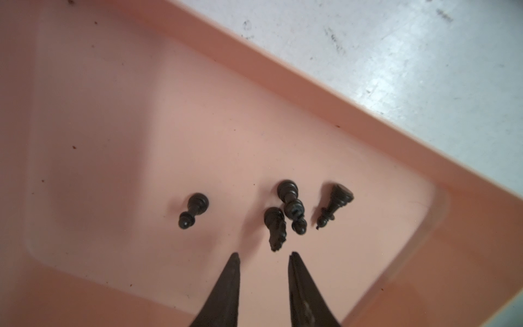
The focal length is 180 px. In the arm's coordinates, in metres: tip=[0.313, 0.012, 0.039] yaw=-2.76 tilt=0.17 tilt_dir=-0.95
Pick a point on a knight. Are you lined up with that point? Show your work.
Knight: pixel (274, 227)
Going straight down, the gripper lands at: (263, 228)
Offset right in the image: about 0.007 m
Offset up in the image: about 0.009 m
Image right, in the arm's axes = (cos(yaw), sin(yaw)) = (cos(-2.76), sin(-2.76)) = (-0.928, -0.372)
Image up, in the arm's axes = (-sin(yaw), cos(yaw)) = (0.372, -0.928)
Move = offset right * image right + offset up * image up = 0.007 * (-0.928, -0.372) + 0.009 * (0.372, -0.928) = (-0.003, -0.011) m
New position = tip + move = (0.313, 0.012) + (-0.003, -0.011) = (0.310, 0.001) m
Length of the move = sqrt((-0.003)^2 + (-0.011)^2) = 0.011 m
Lined up (within 0.02 m)? 0.011 < 0.02, so yes
